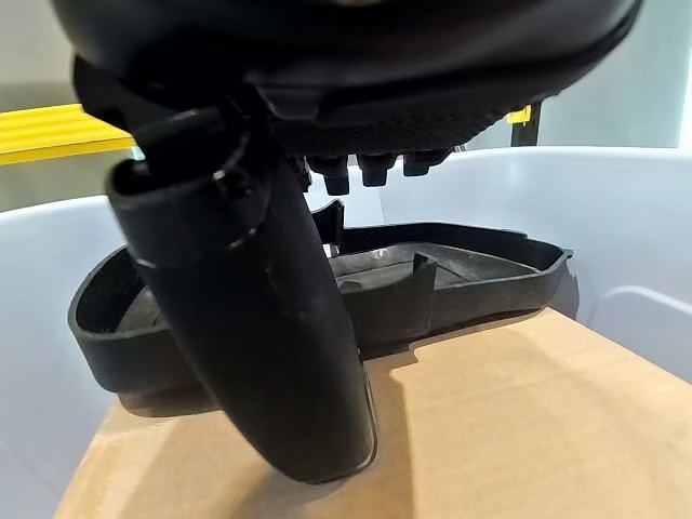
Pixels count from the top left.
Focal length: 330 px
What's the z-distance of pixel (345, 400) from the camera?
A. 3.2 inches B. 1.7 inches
A
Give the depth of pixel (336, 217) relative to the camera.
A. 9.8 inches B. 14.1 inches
A
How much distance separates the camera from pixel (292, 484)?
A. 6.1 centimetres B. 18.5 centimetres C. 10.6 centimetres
C
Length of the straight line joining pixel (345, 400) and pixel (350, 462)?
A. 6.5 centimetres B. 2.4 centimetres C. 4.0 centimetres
B
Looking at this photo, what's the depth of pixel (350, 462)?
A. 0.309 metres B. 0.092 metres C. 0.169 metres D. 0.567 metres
B
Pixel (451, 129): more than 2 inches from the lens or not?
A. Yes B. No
A
